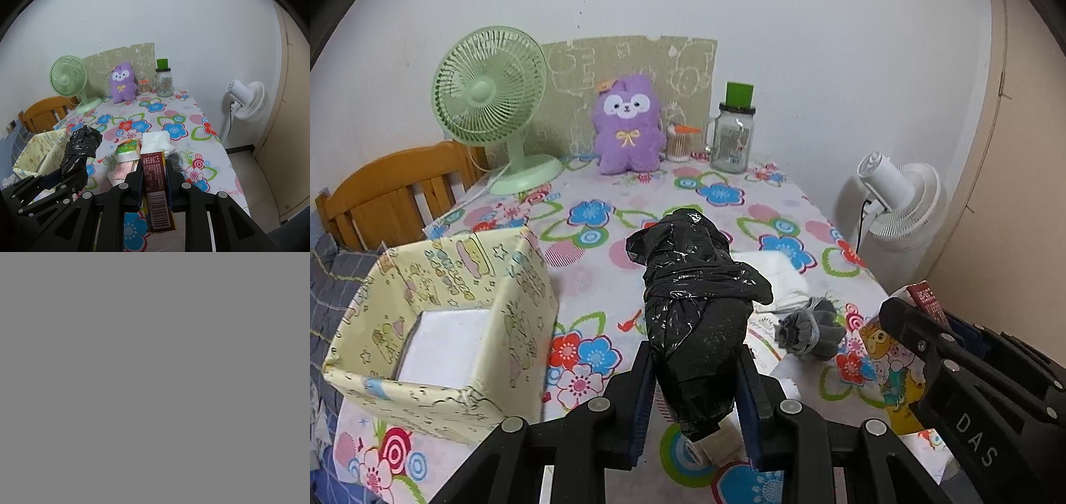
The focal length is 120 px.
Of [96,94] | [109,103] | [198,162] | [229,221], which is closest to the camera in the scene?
[229,221]

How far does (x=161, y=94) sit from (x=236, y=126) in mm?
763

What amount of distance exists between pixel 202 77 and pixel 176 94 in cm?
22.5

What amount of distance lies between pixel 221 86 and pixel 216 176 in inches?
25.98

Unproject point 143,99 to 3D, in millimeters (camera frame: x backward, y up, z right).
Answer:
(-566, 163, -49)

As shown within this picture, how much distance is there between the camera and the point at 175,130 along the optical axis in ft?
1.164

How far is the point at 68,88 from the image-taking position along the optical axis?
16.68 inches

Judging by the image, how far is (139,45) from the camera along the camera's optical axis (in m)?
0.510

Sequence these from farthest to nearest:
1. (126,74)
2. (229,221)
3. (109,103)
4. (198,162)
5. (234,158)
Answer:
(234,158) > (109,103) > (126,74) > (198,162) > (229,221)

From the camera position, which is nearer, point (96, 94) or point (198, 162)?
point (198, 162)

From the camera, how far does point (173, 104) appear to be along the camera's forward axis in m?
0.493

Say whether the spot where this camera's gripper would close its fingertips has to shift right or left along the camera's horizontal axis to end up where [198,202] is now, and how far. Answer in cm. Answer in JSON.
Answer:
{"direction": "right", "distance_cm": 2.5}

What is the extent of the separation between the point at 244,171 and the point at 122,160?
1.226 m

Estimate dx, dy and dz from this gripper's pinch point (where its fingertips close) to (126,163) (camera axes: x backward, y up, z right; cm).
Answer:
(-12.1, -3.1, -6.2)

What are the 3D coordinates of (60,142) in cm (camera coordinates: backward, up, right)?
(-21.8, -2.3, -22.3)

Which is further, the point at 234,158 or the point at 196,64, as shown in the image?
the point at 234,158

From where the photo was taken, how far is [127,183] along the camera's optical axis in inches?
3.05

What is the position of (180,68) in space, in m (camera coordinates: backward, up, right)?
(-0.594, 0.367, 0.147)

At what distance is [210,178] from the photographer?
8.62 inches

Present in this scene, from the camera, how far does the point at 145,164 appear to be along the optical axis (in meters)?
0.100

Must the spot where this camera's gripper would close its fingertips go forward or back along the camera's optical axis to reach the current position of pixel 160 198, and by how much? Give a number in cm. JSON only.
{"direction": "back", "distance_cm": 4.5}

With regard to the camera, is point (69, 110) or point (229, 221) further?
point (69, 110)

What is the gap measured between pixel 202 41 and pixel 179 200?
738 millimetres

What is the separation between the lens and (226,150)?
3.498 ft

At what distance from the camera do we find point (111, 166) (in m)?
0.273

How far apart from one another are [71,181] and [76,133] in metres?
0.077

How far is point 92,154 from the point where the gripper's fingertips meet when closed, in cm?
8.3
